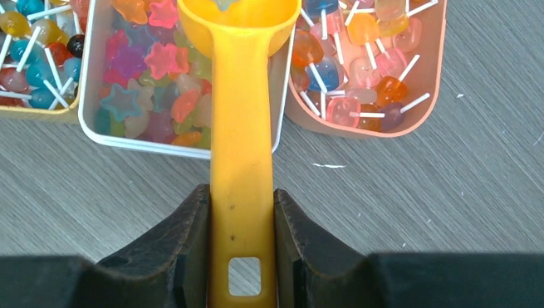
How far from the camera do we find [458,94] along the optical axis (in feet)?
0.948

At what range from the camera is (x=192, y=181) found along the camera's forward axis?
23.1 cm

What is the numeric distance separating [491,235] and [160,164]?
25.9cm

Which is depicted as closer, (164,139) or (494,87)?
(164,139)

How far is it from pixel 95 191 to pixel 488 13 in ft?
1.072

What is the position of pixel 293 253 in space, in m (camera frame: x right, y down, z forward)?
(0.005, 0.023, 0.083)

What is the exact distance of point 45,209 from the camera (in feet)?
0.678

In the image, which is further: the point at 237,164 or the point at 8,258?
the point at 237,164

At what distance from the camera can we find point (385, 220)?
26.8cm

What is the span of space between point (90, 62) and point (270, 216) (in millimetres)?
116

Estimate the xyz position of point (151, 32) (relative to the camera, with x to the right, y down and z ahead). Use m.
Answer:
(-0.072, -0.072, 0.209)

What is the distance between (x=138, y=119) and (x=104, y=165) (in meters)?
0.042

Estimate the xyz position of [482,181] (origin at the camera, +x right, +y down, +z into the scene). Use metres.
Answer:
(0.165, 0.022, 0.292)

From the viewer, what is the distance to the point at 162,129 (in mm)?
205

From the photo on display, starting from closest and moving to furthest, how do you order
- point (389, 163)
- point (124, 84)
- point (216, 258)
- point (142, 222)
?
1. point (216, 258)
2. point (124, 84)
3. point (142, 222)
4. point (389, 163)

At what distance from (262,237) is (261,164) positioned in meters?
0.025

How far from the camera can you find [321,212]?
0.255 metres

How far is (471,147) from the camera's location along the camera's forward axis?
29.0 cm

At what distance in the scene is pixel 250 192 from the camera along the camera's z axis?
124 mm

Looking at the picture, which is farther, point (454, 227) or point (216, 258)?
point (454, 227)

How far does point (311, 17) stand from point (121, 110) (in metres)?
0.126

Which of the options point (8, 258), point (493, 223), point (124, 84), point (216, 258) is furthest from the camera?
point (493, 223)

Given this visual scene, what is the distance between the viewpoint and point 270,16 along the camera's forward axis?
16.0 cm
